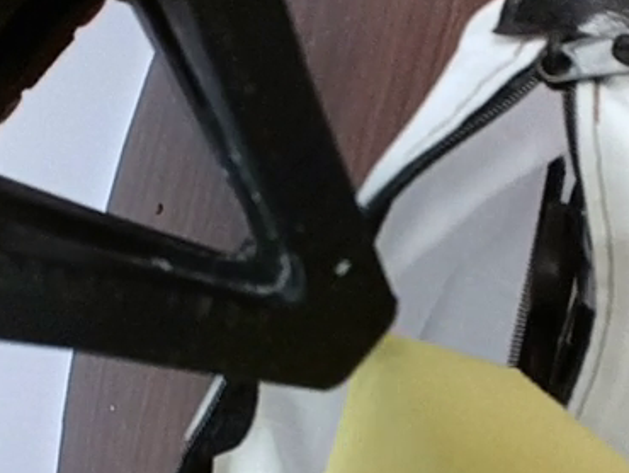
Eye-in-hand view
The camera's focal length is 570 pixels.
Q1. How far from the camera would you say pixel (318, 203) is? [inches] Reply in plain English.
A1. The camera is separated from pixel (318, 203) by 2.5 in.

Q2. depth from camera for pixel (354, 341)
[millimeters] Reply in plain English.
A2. Pixel (354, 341) is at a depth of 71 mm.

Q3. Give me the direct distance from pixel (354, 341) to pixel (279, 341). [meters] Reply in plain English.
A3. In the real scene, pixel (354, 341) and pixel (279, 341) are separated by 0.010 m, point to point.

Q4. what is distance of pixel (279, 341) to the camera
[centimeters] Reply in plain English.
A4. In camera coordinates, pixel (279, 341) has a depth of 6.6 cm.

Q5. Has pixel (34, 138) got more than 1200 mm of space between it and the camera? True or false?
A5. false

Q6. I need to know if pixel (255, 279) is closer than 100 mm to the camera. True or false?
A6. true

